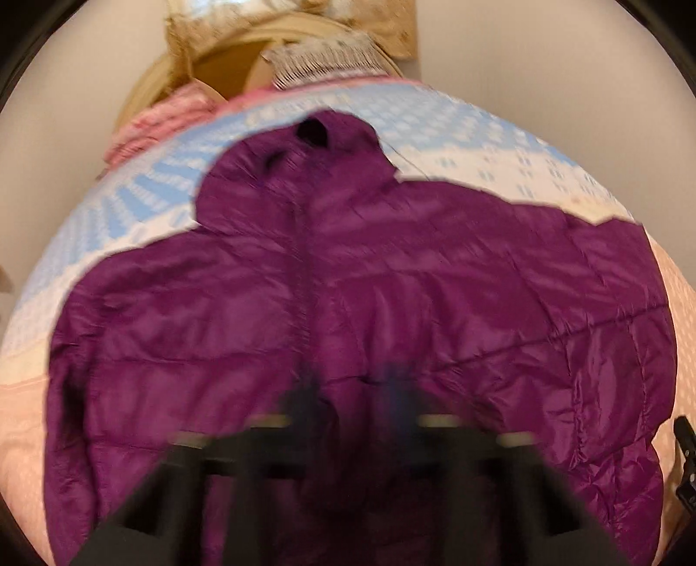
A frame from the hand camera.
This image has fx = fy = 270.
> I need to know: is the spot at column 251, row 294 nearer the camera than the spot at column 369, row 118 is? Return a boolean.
True
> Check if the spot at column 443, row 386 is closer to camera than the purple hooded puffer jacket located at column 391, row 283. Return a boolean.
True
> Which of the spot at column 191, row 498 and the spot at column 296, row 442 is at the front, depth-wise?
The spot at column 191, row 498.
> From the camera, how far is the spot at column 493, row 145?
34.0 cm.
